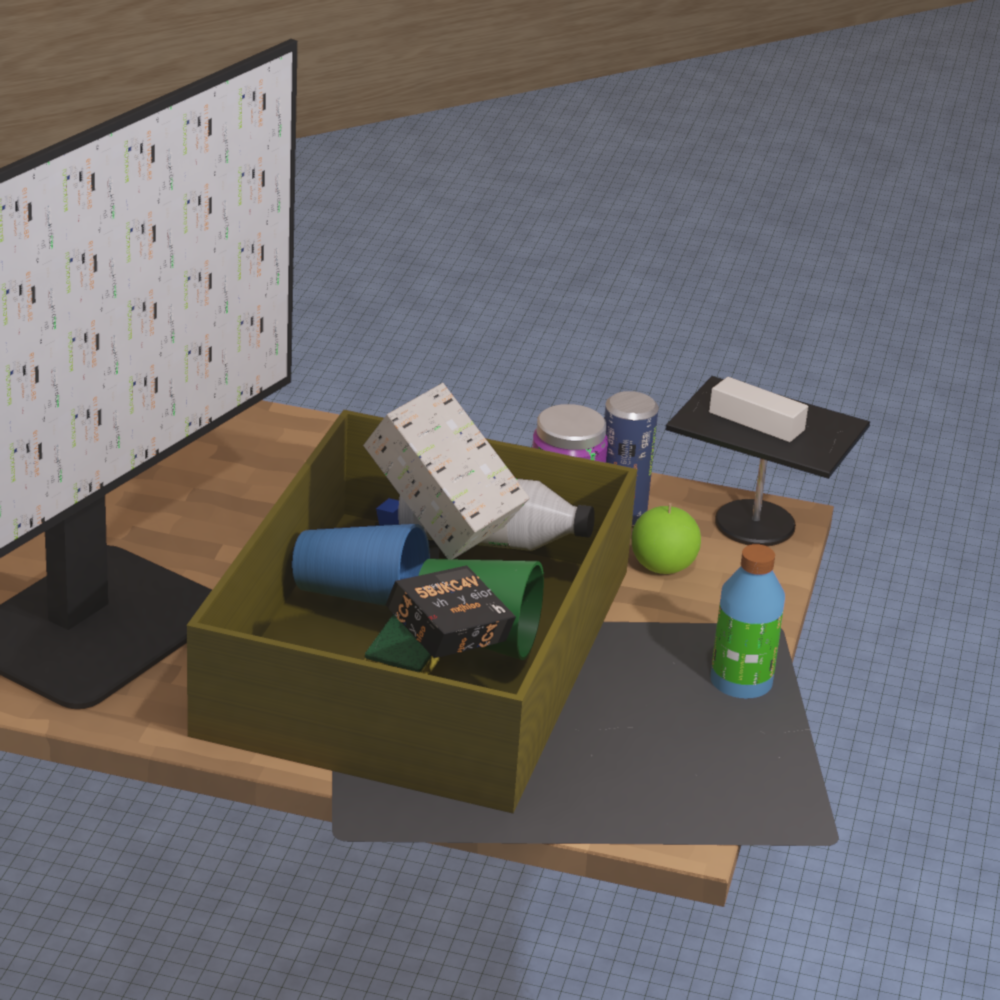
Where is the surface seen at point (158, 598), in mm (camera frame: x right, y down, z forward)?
(-323, 93, 2376)

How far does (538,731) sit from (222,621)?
29.7cm

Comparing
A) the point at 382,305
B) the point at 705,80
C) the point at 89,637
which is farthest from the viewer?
the point at 705,80

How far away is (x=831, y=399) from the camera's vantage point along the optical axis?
418.0 centimetres

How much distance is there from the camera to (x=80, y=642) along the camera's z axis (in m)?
2.308

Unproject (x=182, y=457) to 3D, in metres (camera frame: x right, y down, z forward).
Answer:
(-0.331, -0.044, 2.615)

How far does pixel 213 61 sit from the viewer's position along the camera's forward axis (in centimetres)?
475.2

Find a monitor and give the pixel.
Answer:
(134, 350)

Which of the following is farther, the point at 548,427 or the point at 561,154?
the point at 561,154

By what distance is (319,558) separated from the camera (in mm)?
2342

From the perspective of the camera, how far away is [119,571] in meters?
2.411

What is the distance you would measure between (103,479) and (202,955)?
2.874 feet

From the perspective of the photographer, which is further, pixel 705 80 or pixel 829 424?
pixel 705 80

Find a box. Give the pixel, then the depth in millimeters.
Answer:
[450, 611], 2195 millimeters

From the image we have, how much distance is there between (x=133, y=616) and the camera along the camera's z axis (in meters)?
2.349

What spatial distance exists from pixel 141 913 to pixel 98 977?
119 millimetres

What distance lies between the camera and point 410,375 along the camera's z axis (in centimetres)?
416.3

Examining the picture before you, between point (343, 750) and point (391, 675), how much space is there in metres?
0.099

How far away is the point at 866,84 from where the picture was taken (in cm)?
536.1
